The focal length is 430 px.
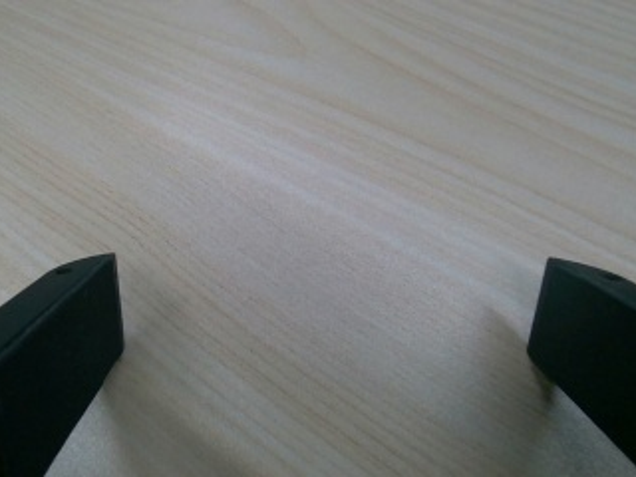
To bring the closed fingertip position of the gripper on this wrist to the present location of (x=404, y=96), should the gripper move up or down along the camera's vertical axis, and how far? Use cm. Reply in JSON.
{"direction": "up", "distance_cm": 5.3}

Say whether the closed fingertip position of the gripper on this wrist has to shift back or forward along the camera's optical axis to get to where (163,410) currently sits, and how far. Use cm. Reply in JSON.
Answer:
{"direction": "back", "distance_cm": 2.0}

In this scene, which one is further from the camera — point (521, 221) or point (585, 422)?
point (521, 221)

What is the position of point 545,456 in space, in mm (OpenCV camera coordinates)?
(48, 46, 96)

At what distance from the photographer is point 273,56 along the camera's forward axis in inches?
5.65

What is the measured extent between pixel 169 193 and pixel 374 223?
0.057 metres

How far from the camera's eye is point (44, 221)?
0.367 ft

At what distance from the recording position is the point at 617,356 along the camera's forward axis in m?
0.071

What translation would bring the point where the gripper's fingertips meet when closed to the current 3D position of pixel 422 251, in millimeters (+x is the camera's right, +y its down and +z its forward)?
(28, -5, 2)

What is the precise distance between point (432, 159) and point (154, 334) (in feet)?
0.296

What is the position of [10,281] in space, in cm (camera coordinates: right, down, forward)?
(-7.9, 1.1, 10.4)

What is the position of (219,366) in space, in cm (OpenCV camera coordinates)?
(-2.3, 3.0, 9.8)

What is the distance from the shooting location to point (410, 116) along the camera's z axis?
0.135 meters

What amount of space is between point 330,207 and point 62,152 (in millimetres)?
82

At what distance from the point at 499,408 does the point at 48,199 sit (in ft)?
0.416

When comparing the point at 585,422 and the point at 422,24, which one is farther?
the point at 422,24

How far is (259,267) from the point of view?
110 millimetres

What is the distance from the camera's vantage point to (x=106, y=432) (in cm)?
9.0

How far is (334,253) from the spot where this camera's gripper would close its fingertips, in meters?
0.007

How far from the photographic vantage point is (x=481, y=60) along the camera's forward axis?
14.8 cm

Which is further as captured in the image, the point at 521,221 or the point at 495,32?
the point at 495,32

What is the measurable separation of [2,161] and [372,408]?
12.4 cm

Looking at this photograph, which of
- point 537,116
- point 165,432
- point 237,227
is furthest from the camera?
point 537,116

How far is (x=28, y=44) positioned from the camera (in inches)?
5.55

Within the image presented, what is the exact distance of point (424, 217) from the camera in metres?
0.120

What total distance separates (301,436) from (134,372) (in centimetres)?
4.1

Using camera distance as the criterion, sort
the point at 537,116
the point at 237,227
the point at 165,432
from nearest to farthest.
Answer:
the point at 165,432 < the point at 237,227 < the point at 537,116
